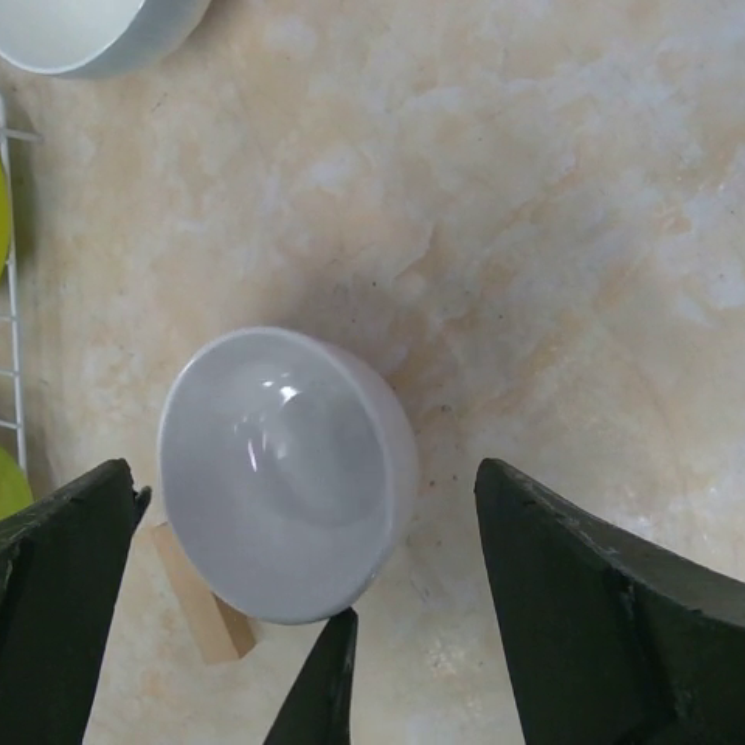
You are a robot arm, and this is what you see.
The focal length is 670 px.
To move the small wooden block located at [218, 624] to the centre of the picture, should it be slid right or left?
right

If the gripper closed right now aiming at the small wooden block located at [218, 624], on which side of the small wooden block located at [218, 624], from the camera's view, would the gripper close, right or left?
right

